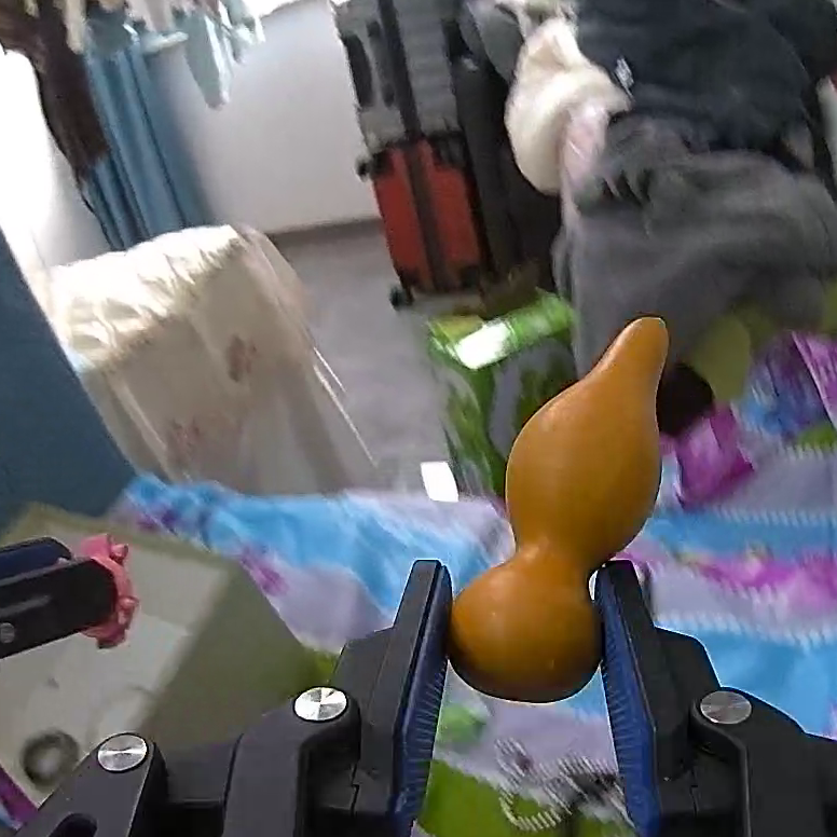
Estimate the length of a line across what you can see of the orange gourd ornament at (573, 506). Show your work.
Actual span ≈ 2.7 cm
Endpoints: (505, 482), (640, 531)
Span in pixels = √((640 - 505)² + (531 - 482)²) = 144 px
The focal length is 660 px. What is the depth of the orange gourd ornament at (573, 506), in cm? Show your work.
Distance from the camera = focal length × actual span / span in pixels = 660 × 2.7 / 144 = 12.4 cm
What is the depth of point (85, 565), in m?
0.146
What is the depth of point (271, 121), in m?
2.108
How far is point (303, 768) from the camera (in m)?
0.067
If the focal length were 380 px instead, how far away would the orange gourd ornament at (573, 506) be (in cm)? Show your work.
Distance from the camera = focal length × actual span / span in pixels = 380 × 2.7 / 144 = 7.1 cm
